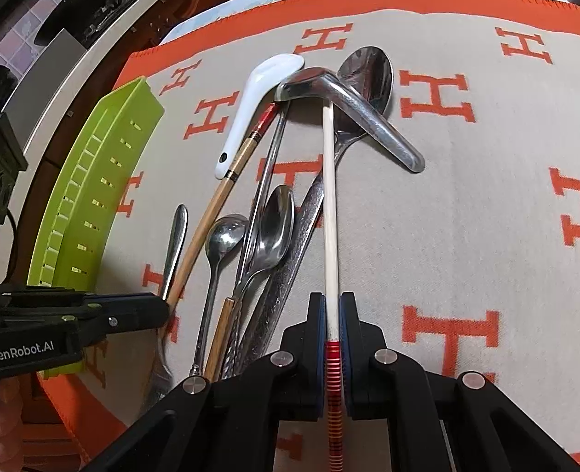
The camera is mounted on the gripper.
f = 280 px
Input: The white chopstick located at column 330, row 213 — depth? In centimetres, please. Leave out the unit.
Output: 13.5
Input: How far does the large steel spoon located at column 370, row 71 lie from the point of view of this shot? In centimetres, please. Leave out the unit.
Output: 13.9
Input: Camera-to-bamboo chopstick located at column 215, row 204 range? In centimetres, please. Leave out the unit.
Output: 17.5
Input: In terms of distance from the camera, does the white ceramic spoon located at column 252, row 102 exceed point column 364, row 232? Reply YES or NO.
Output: YES.
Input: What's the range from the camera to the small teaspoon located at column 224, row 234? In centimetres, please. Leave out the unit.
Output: 16.3
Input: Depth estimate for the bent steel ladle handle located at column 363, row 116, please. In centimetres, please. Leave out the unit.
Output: 14.0
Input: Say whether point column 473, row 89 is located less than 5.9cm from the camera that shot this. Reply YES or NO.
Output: NO.
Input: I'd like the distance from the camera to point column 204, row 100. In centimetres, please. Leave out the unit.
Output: 23.3
